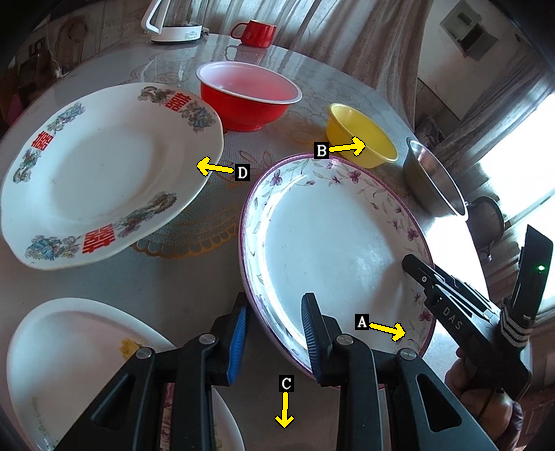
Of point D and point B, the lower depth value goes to point D.
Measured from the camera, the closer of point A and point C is point C.
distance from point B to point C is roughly 0.275 m
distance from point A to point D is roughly 0.209 m
